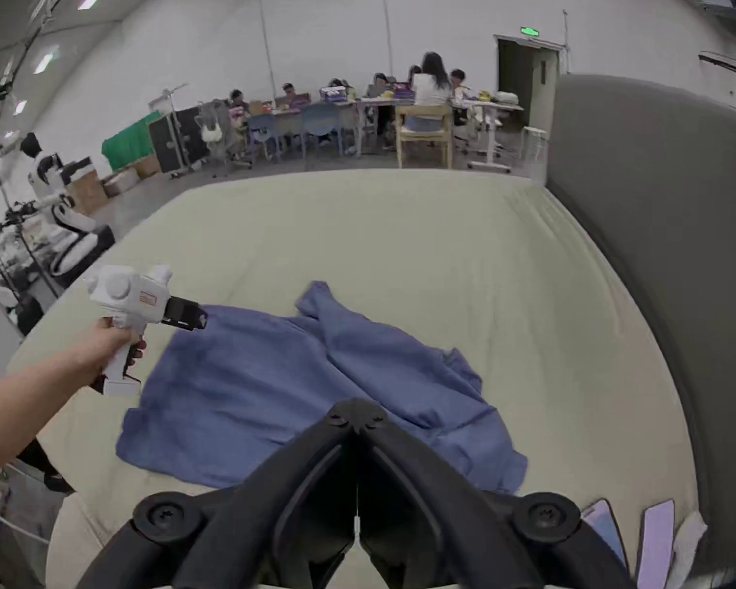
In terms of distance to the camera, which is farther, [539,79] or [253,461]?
[539,79]

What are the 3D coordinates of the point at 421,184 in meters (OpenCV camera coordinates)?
(0.208, -0.422, 1.001)

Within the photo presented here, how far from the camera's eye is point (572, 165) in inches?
29.07

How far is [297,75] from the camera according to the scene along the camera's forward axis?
446.4 centimetres

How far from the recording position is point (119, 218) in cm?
322.0

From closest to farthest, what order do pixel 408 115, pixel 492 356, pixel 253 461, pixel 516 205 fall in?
pixel 253 461, pixel 492 356, pixel 516 205, pixel 408 115

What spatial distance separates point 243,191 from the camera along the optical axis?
1.162m

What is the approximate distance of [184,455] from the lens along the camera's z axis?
30.4cm

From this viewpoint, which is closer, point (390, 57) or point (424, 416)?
point (424, 416)

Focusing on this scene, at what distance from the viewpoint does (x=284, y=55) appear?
415.5cm

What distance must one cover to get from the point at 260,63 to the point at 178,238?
6.107 metres

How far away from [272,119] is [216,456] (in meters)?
3.635

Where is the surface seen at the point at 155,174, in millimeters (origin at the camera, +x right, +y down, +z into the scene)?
(-5748, -3255, 5536)

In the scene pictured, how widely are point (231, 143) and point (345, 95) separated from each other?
1724 millimetres

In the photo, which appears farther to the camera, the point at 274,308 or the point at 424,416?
the point at 274,308

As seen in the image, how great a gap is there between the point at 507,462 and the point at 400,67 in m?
6.055

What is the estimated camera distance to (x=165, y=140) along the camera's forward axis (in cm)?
368.8

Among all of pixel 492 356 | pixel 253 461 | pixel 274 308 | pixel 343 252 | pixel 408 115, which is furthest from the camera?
pixel 408 115

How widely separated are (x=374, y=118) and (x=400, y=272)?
3.859 metres

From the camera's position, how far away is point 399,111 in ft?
7.516

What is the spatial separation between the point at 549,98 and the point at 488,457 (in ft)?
22.974

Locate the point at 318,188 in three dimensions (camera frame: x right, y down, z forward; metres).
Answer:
(-0.200, -0.429, 1.054)

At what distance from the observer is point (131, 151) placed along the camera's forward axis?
18.031 feet
